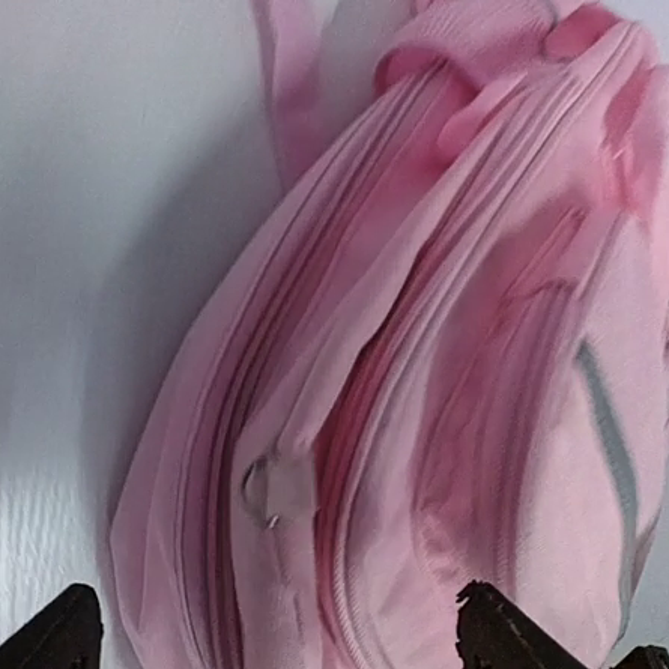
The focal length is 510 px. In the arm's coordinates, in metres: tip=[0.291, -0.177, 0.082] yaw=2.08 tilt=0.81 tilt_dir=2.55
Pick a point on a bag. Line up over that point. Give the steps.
Bag: at (420, 375)
Where the gripper would land: (141, 515)
Error right in the image ≈ 0.051 m
Error up in the image ≈ 0.042 m
Image right, in the arm's axes = (cos(yaw), sin(yaw)) = (cos(2.08), sin(2.08)) = (-0.487, 0.873)
Image up, in the arm's axes = (-sin(yaw), cos(yaw)) = (-0.873, -0.487)
Move = error right × image right + error up × image up = 0.051 × (-0.487, 0.873) + 0.042 × (-0.873, -0.487) = (-0.062, 0.024) m
Target = tip + move = (0.291, -0.177) + (-0.062, 0.024) = (0.229, -0.153) m
Distance to move = √((-0.062)² + 0.024²) = 0.066 m
Lined up before the move (within 0.02 m)? 0.066 ≥ 0.02, so no
